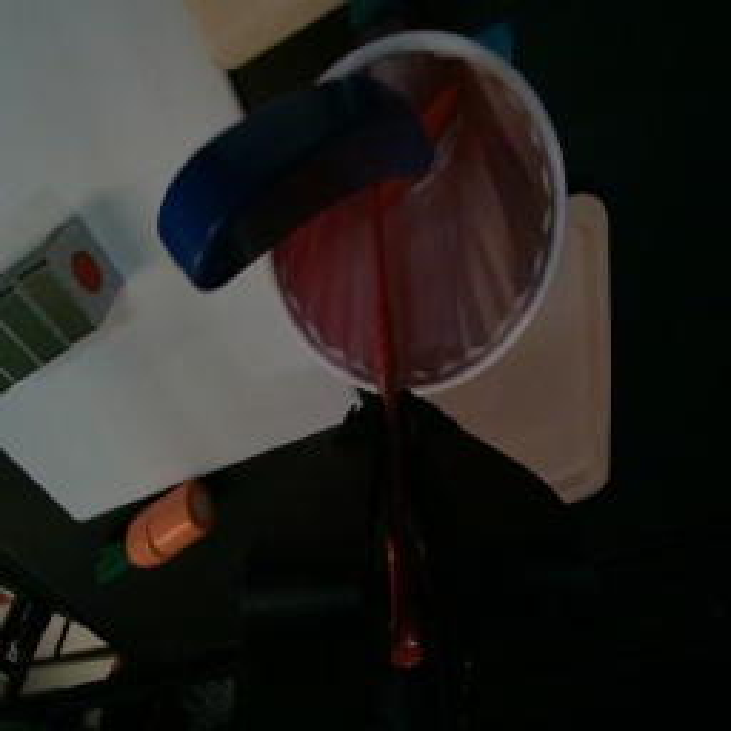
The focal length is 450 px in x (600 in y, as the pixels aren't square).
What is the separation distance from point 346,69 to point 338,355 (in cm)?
8.4

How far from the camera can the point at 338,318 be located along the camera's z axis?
0.189m

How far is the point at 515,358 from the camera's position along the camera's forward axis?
32.5 centimetres

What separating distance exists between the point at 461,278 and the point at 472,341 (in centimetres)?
2.2

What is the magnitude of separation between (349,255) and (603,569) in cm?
43.3

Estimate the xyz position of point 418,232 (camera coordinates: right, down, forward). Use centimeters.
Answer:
(2.2, -4.5, 20.1)

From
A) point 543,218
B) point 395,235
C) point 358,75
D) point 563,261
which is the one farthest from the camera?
point 563,261

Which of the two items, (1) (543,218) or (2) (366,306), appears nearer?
(1) (543,218)

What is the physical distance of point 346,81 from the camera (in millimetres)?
119

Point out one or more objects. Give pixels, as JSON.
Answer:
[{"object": "thin red knife", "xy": [381, 318]}, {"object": "blue knife", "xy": [289, 175]}]

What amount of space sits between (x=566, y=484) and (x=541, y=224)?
297 mm

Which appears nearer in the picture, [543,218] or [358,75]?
[358,75]

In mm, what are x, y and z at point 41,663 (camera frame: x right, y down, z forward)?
(-413, 282, 559)

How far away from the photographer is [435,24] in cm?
21.5

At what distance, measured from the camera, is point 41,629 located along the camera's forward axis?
1.686ft

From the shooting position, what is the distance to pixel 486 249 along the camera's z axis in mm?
180

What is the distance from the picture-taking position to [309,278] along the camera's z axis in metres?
0.182

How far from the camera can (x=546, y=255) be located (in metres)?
0.152
